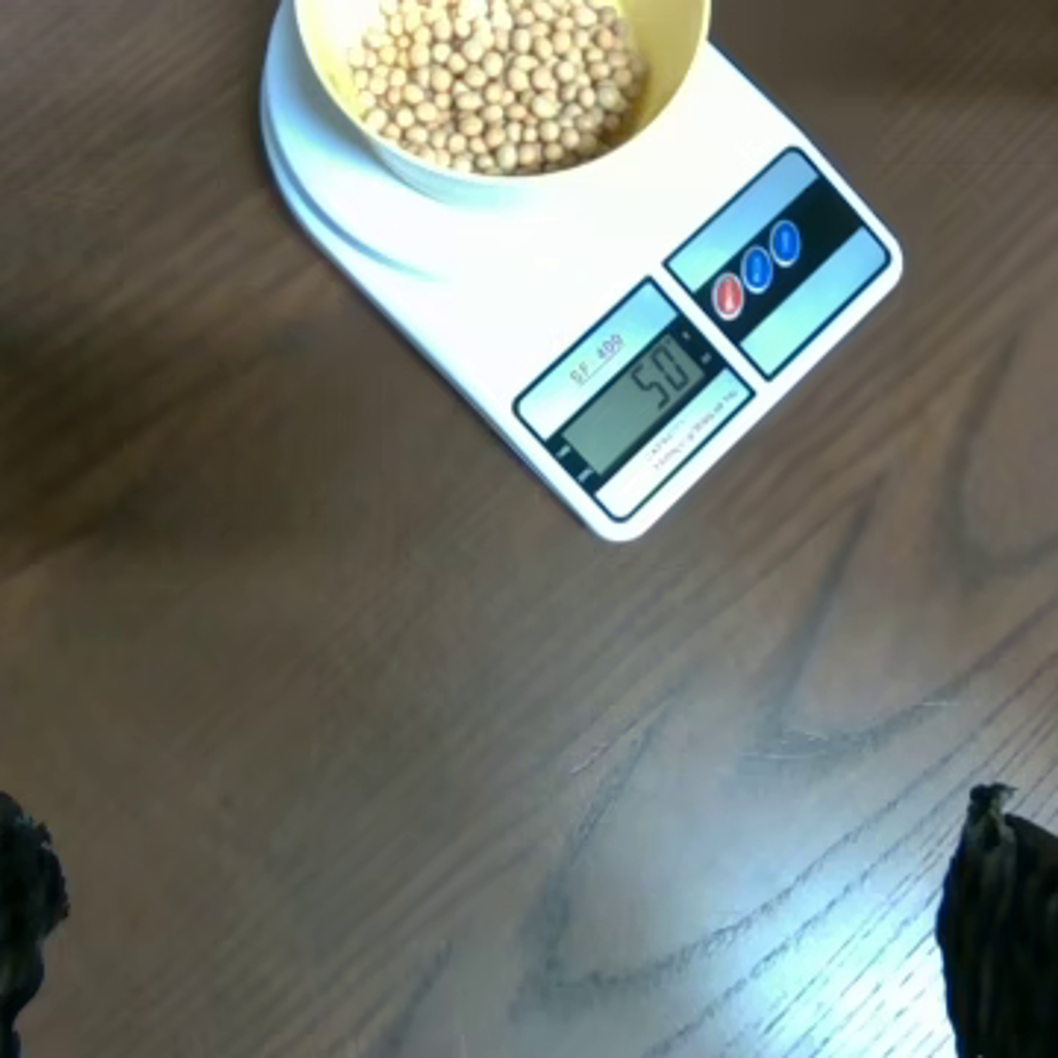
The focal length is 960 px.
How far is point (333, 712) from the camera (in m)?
0.325
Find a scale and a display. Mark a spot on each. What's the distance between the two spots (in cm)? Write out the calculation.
Scale: pixel (627, 312), depth: about 32.7 cm
Display: pixel (665, 377), depth: about 32.8 cm
Gap across the image: about 2.6 cm
Depth gap = 32.8 - 32.7 = 0.1 cm
Straight-line distance = sqrt(gap across the image^2 + depth gap^2) = sqrt(2.6^2 + 0.1^2) = 2.6 cm
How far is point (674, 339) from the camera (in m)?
0.329
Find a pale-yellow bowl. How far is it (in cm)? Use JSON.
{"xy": [489, 189], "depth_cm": 27.6}
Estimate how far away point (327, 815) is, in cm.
32.0
